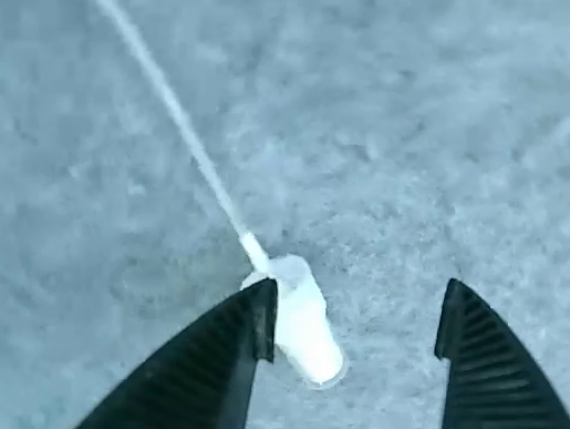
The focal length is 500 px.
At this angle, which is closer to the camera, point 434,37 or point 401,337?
point 434,37

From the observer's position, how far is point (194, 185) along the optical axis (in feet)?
0.501

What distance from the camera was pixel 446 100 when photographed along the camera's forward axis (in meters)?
0.133

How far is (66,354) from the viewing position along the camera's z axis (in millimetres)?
188

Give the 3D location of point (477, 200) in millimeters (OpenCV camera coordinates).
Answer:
(57, -4, 144)

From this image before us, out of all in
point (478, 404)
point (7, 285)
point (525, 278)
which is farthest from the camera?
point (7, 285)

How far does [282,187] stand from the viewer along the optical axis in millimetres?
150

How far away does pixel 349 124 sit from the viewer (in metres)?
0.139

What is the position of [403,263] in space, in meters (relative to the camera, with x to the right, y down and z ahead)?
(0.038, 0.016, 0.157)

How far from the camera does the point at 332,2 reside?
4.93 inches

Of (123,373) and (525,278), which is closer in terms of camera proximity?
(525,278)

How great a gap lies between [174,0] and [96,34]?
2.4 centimetres

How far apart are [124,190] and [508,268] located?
0.122 metres

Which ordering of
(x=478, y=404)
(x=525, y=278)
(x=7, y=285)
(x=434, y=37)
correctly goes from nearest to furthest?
(x=478, y=404) < (x=434, y=37) < (x=525, y=278) < (x=7, y=285)

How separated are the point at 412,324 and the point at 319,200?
0.181 feet

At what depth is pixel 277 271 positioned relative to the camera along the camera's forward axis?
16.0cm

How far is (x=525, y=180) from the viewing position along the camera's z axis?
14.0cm

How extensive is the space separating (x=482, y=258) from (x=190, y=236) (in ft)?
0.301

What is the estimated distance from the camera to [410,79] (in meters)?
0.131

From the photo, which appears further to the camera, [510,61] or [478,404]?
[510,61]

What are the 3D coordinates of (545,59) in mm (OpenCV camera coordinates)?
(67, -40, 125)

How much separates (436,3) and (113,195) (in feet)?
0.354
